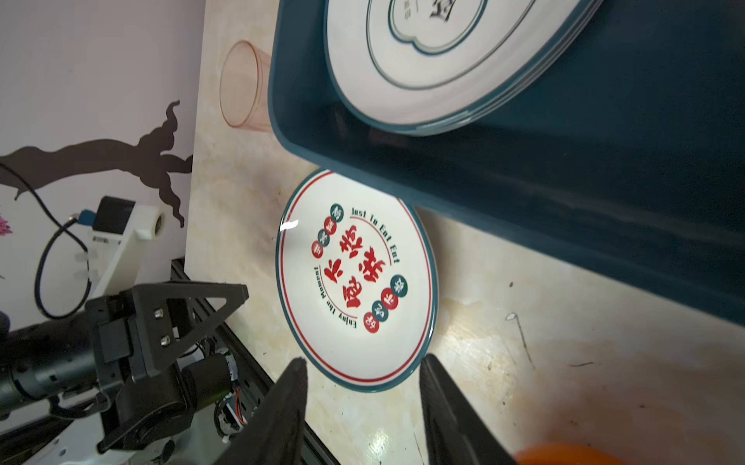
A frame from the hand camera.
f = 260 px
<question>Which side edge of the frame is the plastic bin @ <601, 171> farthest from: left or right?
A) right
B) left</question>
<answer>B</answer>
<question>Which direction, left or right, would you tug the plastic bin @ <601, 171> to get it farther from the middle of the image?
A) left
B) right</question>
<answer>B</answer>
